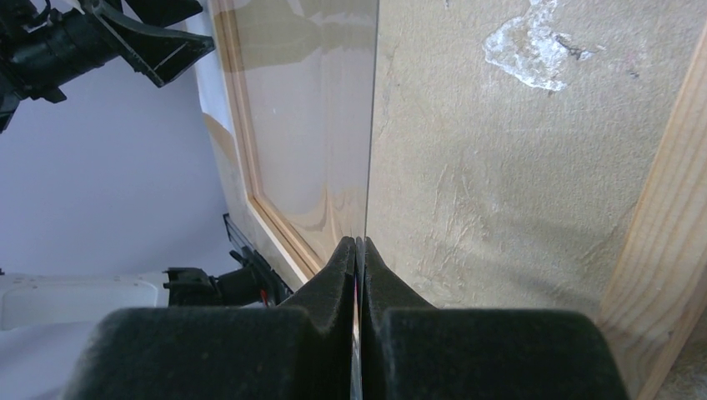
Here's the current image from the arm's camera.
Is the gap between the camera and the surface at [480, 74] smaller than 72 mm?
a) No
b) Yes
a
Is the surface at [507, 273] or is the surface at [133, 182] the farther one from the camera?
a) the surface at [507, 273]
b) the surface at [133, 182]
b
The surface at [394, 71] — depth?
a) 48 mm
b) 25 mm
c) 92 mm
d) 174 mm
d
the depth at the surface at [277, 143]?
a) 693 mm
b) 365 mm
b
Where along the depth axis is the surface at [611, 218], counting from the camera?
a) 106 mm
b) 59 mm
a
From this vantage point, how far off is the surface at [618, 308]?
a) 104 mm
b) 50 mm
a
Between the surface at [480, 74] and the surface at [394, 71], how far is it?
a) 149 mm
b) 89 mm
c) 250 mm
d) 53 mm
d
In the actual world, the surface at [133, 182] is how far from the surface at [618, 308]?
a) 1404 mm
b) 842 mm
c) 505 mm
b
